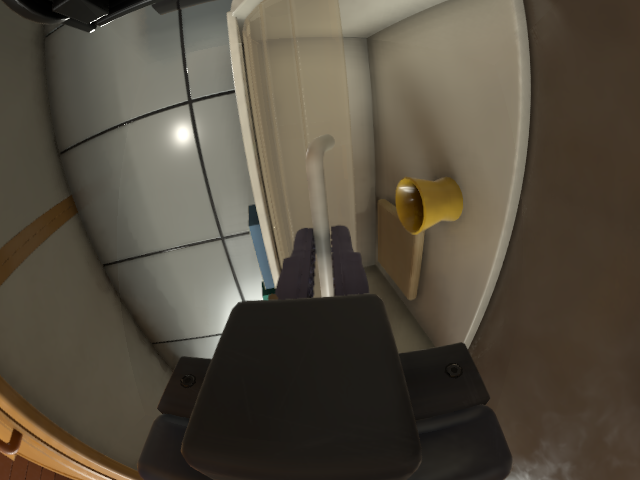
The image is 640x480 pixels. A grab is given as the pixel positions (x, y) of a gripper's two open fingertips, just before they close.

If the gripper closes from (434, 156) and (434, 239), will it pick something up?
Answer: Yes

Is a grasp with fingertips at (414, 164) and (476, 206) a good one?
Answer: No

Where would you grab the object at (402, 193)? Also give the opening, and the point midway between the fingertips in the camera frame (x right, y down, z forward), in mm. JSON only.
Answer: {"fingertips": [[435, 152], [435, 243]], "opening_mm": 82, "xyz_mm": [101, -35, 206]}

